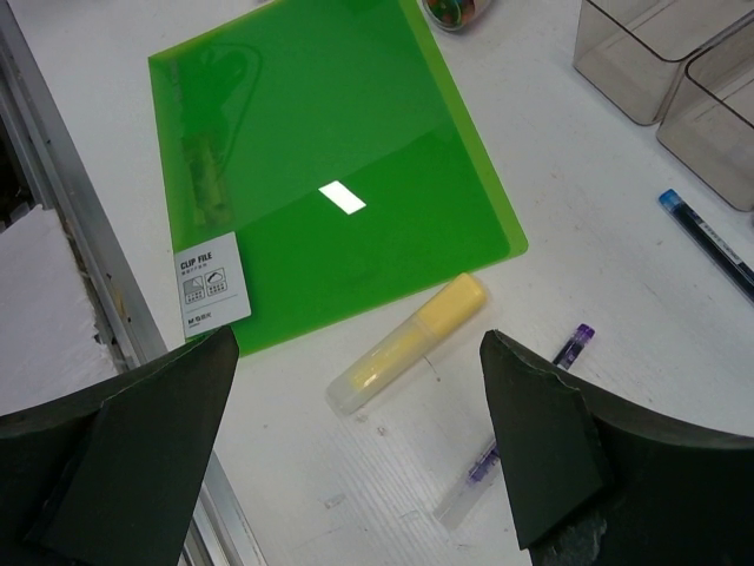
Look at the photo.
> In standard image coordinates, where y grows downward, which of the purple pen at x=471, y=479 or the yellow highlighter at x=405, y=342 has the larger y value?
the purple pen
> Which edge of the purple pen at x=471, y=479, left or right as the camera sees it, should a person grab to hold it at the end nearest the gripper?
left
